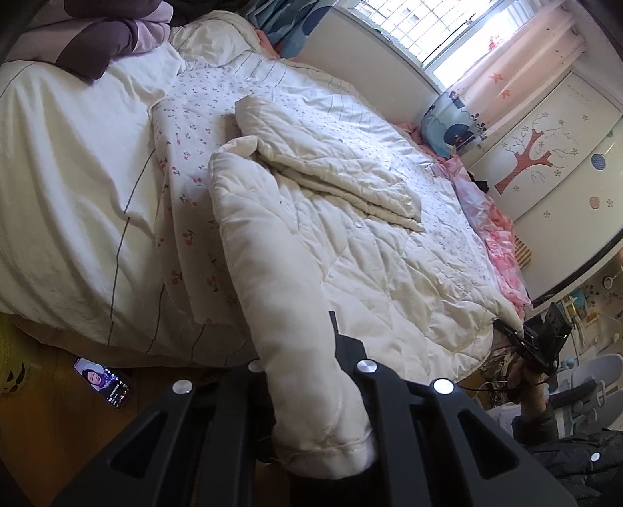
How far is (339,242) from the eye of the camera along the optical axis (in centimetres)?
33.2

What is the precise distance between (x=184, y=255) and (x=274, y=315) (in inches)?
6.05

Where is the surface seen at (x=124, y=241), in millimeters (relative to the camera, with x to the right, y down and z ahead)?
(-165, -12, 172)

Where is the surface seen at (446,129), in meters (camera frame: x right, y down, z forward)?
(0.863, -0.806, 1.269)

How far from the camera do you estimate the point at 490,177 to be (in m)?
1.481

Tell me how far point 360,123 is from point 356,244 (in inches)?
31.01

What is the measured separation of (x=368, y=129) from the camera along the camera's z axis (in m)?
0.937

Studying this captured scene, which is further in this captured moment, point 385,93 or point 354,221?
point 385,93

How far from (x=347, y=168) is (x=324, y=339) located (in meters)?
0.386

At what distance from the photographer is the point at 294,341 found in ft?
0.253

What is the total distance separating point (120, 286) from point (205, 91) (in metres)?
0.489

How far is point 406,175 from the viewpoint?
2.940 ft

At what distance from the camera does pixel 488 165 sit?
1.495 metres

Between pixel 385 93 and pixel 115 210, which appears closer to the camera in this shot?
pixel 115 210

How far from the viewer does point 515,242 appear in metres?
1.230

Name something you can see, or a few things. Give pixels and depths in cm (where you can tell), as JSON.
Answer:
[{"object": "phone", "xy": [101, 377]}, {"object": "cream cover", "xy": [72, 171]}, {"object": "wardrobe", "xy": [552, 159]}, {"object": "sleeve", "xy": [280, 279], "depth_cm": 9.7}]

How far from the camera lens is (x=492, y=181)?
1.460m

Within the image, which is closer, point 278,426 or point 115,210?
point 278,426
